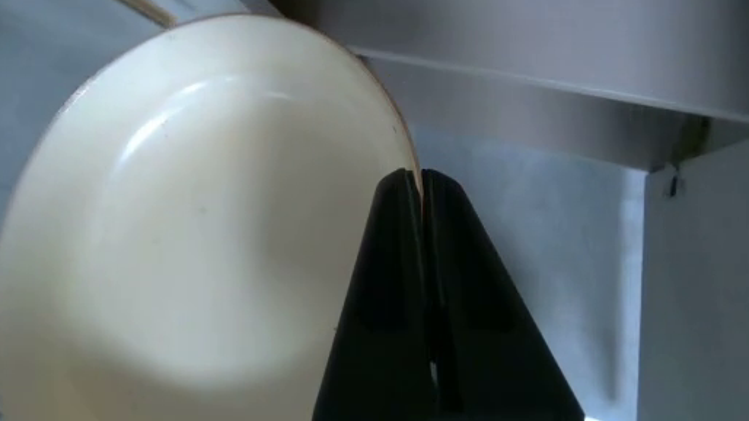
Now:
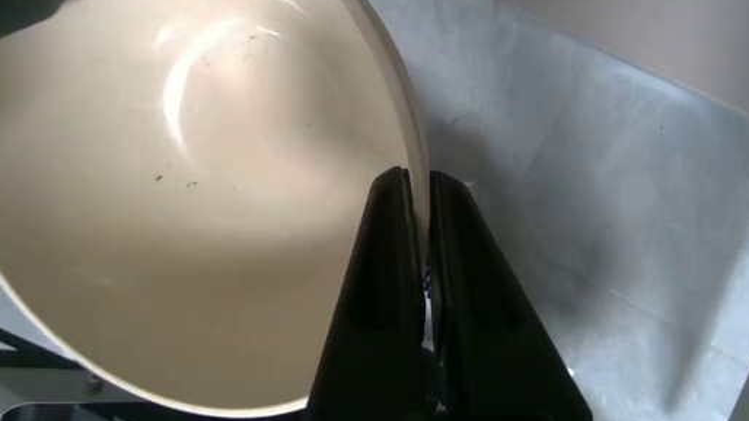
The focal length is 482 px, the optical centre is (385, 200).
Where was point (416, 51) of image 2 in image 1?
hidden
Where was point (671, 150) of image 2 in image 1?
[546, 191]
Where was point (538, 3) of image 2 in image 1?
[412, 110]
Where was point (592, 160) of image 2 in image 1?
[493, 212]
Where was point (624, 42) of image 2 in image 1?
[476, 124]
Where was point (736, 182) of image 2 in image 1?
[600, 204]
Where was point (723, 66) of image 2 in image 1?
[545, 126]
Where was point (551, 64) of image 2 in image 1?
[443, 147]
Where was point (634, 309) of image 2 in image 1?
[560, 323]
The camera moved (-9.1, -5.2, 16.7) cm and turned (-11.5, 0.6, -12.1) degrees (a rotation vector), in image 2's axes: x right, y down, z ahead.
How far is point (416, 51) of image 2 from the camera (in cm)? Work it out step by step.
Match in image 1: hidden, so can't triangulate
Estimated depth: about 68.2 cm
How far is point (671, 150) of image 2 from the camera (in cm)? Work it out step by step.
Match in image 1: (546, 191)
Lens distortion: small
Corrected for the turn = (546, 191) rotated by (11.5, -0.6, 12.1) degrees = (552, 128)
Shift in x = 552 - 671 = -119 px
Pixels from centre = 552 - 385 = 167 px
Depth = (focal length * move right - pixels from centre * move ahead) / shift = (482 * (-9.1) - 167 * 16.7) / (-119) = (-4386.2 - 2788.9) / (-119) = -7175.1 / (-119) = 60.3 cm
